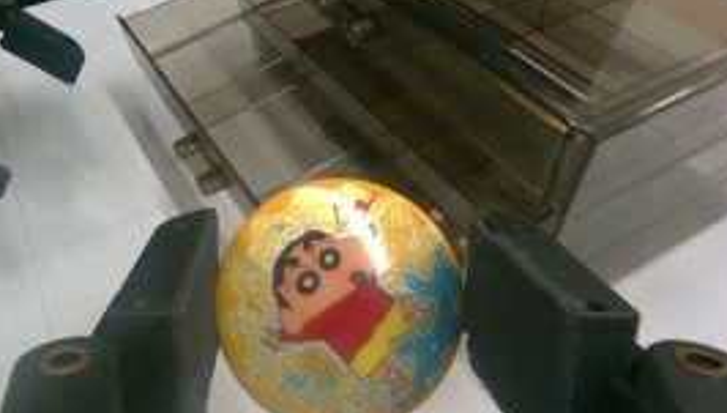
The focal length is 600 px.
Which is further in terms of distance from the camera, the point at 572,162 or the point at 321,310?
the point at 572,162

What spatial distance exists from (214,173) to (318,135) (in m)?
0.076

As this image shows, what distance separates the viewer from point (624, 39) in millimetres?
196

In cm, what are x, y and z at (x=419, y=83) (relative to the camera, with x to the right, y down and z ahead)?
(1.9, -4.4, 21.8)

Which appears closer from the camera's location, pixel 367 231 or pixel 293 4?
pixel 367 231

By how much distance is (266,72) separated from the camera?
325 millimetres

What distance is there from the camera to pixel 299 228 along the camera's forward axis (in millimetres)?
87

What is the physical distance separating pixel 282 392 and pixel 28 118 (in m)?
0.316

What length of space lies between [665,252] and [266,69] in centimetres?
21.3

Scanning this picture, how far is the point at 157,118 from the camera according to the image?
33.0cm

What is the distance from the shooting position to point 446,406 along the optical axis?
22.0 cm

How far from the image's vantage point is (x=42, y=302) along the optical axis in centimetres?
24.6

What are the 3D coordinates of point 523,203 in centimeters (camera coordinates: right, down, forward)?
(5.0, -0.1, 19.6)

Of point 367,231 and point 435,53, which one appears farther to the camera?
point 435,53

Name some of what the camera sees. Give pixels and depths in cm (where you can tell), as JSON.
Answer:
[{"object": "round yellow ball", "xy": [340, 304], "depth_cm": 8.3}, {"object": "smoky drawer box", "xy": [586, 47]}]

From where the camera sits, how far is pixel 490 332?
88 mm

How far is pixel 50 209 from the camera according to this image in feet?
0.926

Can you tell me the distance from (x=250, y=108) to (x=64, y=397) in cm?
26.0
